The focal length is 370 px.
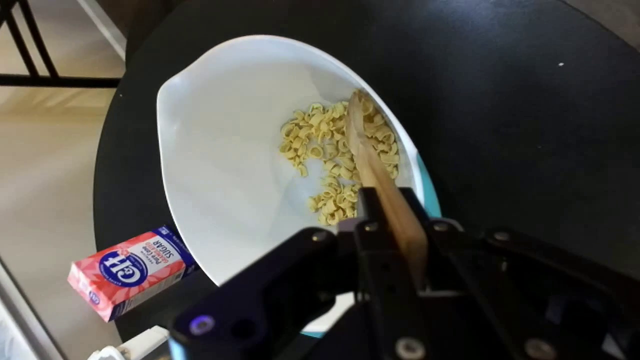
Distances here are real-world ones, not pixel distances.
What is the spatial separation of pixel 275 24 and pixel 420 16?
190mm

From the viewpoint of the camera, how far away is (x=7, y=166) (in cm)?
100.6

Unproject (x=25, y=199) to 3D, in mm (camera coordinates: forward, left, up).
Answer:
(990, 801, -49)

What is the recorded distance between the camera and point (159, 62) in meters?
0.598

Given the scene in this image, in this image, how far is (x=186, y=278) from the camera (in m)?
0.699

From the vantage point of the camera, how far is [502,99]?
1.261 feet

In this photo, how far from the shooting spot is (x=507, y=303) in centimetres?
8.4

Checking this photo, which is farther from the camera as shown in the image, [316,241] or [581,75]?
[581,75]

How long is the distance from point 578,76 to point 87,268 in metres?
0.670

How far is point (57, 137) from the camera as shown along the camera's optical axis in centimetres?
113.7

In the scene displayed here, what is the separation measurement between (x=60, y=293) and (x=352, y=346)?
3.597 feet

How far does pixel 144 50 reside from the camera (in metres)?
0.609

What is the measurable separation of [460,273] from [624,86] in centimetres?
35.9

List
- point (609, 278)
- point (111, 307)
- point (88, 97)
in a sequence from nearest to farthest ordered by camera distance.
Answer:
point (609, 278), point (111, 307), point (88, 97)

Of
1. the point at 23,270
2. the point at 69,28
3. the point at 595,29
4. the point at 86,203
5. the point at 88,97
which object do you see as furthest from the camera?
the point at 69,28

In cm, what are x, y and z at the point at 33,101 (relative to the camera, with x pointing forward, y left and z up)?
(115.5, 91.0, 25.0)

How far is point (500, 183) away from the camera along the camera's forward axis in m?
0.403

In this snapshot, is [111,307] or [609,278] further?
[111,307]

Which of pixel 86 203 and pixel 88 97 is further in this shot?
pixel 88 97

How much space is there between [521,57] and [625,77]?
8.9 cm

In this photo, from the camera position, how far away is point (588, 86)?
349 mm

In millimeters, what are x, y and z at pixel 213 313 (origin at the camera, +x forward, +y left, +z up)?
(87, 26, -32)

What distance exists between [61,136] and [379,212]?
1.317m
